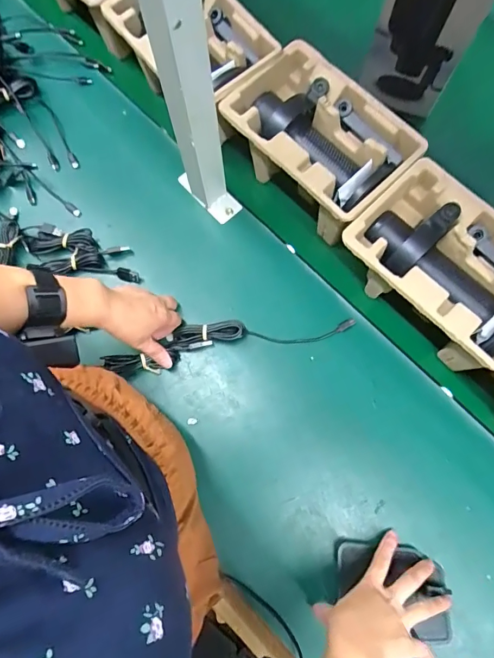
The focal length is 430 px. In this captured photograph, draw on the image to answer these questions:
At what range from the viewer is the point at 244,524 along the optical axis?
0.52 m

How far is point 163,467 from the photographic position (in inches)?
14.38

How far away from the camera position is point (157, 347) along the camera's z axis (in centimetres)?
52.0

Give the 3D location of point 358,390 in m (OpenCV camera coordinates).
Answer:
(0.144, 0.080, 0.549)

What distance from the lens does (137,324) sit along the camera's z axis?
1.563ft

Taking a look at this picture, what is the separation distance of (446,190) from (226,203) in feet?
0.93

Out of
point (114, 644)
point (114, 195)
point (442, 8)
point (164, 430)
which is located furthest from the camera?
point (114, 195)

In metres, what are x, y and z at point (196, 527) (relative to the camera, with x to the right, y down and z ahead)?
(-0.049, 0.193, 0.410)

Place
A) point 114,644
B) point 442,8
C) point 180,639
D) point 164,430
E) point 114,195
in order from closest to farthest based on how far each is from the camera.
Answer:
point 114,644, point 180,639, point 164,430, point 442,8, point 114,195

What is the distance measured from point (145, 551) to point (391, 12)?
62.1cm

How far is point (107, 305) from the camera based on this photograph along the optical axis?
1.492ft

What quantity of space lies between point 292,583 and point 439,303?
0.36 m

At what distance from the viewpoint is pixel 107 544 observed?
0.594ft

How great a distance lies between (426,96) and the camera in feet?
1.98

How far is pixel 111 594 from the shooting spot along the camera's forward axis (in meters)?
0.17

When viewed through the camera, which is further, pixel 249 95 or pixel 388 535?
pixel 249 95

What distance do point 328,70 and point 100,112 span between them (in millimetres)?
349

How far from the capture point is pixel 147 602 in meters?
0.18

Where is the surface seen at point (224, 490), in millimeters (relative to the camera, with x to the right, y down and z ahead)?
(-28, 202, 530)

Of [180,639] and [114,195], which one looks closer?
[180,639]

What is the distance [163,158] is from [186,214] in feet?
0.30

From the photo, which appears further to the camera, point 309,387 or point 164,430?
point 309,387

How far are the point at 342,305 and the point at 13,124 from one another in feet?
1.85
